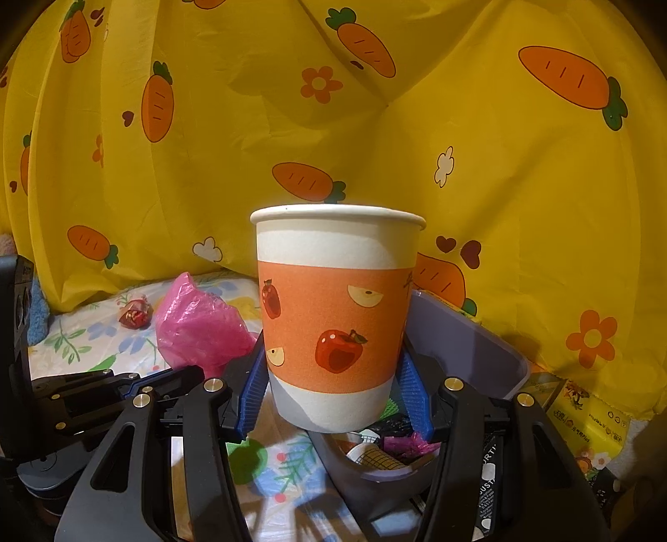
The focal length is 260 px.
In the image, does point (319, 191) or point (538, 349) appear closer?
point (538, 349)

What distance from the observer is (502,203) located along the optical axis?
30.4 centimetres

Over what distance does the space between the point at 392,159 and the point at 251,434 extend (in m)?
0.537

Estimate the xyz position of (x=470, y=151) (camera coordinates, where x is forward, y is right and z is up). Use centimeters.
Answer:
(32.1, 21.3, 18.5)

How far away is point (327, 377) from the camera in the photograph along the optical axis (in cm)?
7.8

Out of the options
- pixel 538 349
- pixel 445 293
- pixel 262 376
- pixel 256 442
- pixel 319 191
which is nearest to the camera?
pixel 262 376

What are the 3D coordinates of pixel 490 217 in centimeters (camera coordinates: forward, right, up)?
(33.1, 24.2, 8.4)

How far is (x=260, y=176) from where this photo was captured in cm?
51.1

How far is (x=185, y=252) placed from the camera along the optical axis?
17.84 inches

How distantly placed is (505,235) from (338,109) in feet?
1.311

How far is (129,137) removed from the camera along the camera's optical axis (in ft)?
1.020

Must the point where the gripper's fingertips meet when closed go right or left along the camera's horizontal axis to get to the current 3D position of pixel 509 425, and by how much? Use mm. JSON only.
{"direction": "right", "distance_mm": 55}

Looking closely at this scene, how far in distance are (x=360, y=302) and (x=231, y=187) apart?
0.500m

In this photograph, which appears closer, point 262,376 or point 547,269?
point 262,376

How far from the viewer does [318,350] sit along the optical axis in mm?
77

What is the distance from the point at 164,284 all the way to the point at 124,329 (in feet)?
0.477

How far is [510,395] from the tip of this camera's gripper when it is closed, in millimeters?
180

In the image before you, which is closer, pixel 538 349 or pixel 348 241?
pixel 348 241

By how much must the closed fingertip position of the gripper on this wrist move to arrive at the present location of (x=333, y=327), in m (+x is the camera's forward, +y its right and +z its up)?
(-0.053, -0.001, 0.020)

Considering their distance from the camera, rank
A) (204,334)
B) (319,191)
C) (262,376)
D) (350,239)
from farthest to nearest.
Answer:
(319,191)
(204,334)
(262,376)
(350,239)

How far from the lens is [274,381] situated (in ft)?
0.297

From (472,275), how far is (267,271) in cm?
41.2

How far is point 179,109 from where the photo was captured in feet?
1.167

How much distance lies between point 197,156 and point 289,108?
210mm

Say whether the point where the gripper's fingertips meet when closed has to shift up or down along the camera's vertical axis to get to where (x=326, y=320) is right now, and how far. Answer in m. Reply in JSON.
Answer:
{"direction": "up", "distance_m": 0.022}

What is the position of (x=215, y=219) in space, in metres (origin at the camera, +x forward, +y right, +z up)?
(0.471, -0.231, 0.107)

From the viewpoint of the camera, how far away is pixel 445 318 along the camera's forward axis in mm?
323
